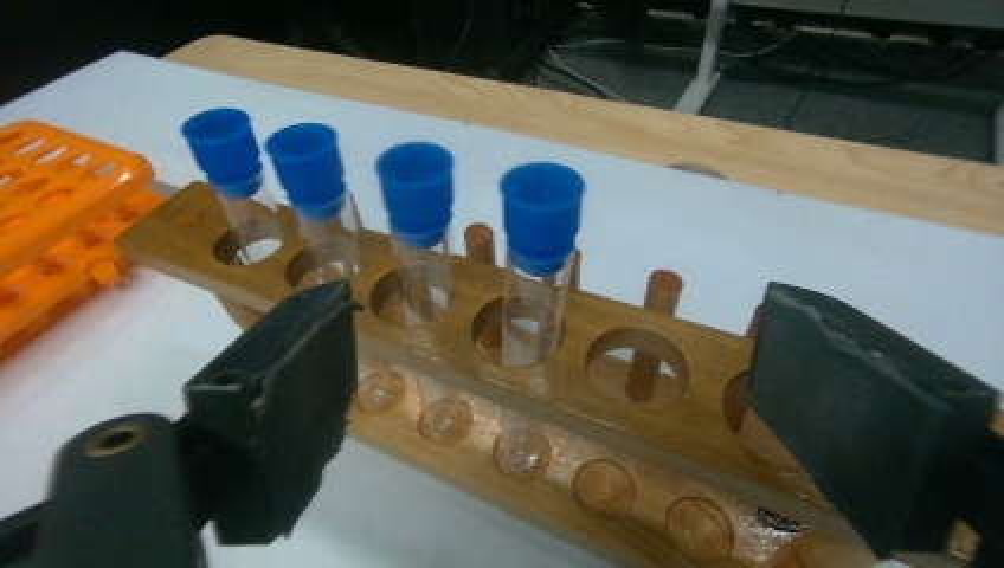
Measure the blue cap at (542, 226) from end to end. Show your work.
Real size ≈ 2.3 cm
Endpoints: (542, 164), (542, 275)
Apparent size = 275 - 164 = 111 px
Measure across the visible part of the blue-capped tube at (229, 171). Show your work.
Real size ≈ 4.4 cm
Endpoints: (211, 109), (257, 261)
Apparent size = √((257 - 211)² + (261 - 109)²) = 159 px
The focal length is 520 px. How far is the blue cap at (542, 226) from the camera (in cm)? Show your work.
Depth = focal length · real size / apparent size = 520 · 2.3 / 111 = 10.8 cm
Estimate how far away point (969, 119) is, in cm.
137.3
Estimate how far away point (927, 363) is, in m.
0.063
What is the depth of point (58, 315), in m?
0.263
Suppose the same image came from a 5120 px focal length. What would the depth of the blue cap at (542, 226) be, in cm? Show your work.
Depth = focal length · real size / apparent size = 5120 · 2.3 / 111 = 106.1 cm
